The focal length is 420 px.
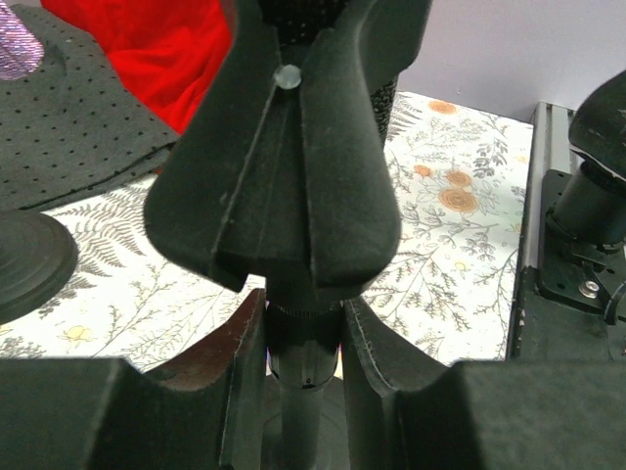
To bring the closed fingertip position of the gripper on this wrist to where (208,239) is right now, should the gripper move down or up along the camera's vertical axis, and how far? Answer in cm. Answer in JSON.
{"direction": "up", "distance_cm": 2.0}

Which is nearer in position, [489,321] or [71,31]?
[489,321]

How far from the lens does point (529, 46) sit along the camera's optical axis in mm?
596

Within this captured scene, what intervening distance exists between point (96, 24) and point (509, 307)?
1.830 ft

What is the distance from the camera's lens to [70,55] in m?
0.44

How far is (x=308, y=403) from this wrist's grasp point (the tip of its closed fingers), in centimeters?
4.1

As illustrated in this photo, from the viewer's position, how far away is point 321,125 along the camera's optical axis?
0.200 feet

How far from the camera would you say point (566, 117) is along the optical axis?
597 millimetres

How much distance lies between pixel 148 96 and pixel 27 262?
264 millimetres

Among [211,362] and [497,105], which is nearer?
[211,362]

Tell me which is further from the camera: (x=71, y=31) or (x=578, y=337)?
(x=71, y=31)

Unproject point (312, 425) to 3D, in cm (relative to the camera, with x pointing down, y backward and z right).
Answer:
(7.7, -16.8, 0.0)

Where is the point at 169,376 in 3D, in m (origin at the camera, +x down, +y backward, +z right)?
(0.024, -0.071, -0.024)

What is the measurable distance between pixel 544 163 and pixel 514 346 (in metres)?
0.28

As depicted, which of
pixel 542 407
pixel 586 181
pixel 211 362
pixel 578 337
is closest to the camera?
pixel 542 407

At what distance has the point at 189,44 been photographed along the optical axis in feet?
1.68

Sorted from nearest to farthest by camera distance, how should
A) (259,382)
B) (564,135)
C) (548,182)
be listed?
(259,382), (548,182), (564,135)

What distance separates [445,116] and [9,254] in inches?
20.03

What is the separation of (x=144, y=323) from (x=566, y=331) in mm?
307

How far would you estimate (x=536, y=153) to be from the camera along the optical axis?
1.666ft

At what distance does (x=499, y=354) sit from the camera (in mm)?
293

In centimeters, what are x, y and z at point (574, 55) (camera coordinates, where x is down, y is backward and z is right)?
(-25.0, -58.1, 36.4)

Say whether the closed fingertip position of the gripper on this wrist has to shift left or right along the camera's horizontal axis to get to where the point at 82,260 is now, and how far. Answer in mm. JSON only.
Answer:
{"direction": "left", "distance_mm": 177}

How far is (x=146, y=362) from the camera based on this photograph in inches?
10.47

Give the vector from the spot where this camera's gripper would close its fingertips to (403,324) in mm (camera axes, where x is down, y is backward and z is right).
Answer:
(45, -157, 68)

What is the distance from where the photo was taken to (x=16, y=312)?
0.919ft

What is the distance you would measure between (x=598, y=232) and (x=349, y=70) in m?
0.38
